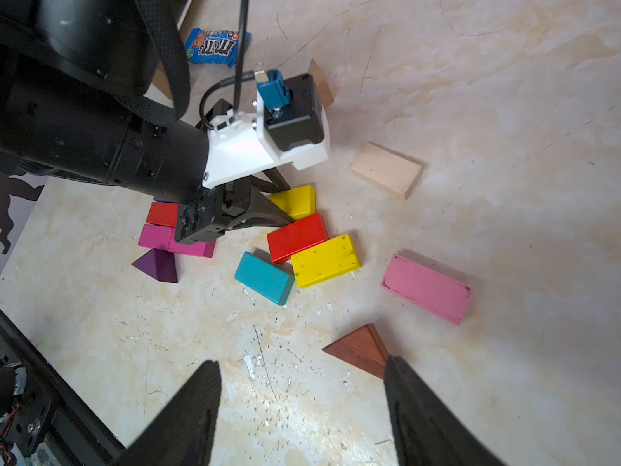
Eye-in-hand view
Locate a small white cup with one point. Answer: I don't see any small white cup in this image.
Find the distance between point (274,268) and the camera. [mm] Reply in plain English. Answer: Roughly 264 millimetres.
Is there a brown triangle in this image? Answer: Yes.
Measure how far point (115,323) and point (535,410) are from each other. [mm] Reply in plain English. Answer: Roughly 447 millimetres in a straight line.
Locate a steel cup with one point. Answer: I can't tell, because I don't see any steel cup.
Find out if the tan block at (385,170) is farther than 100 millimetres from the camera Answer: Yes.
